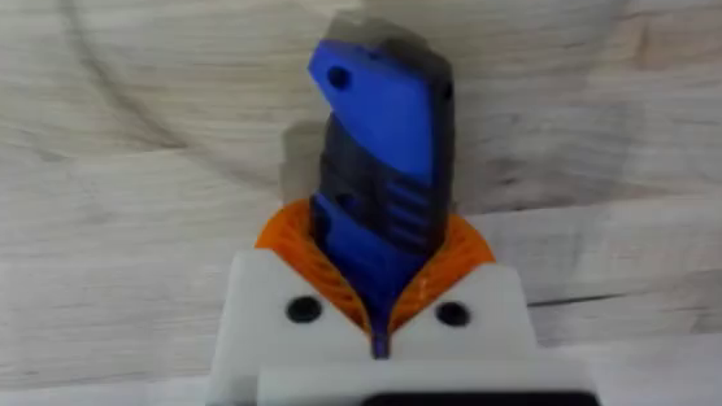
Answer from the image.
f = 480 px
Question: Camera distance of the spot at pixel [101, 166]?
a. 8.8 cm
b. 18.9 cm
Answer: b

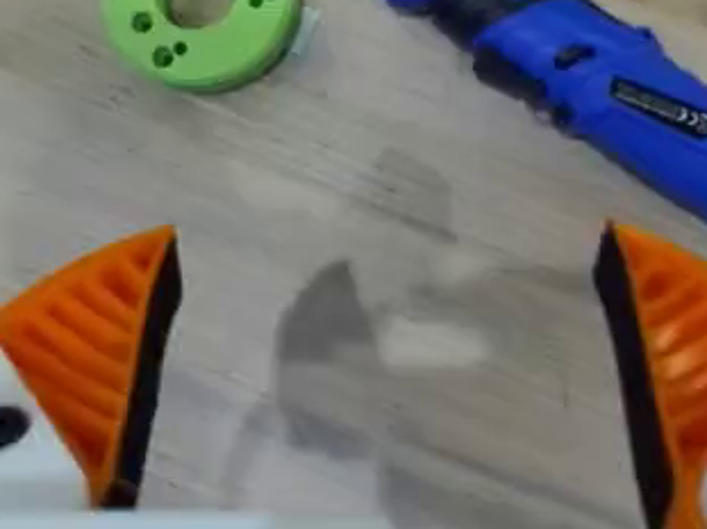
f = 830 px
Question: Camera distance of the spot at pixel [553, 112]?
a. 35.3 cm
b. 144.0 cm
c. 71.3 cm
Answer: a

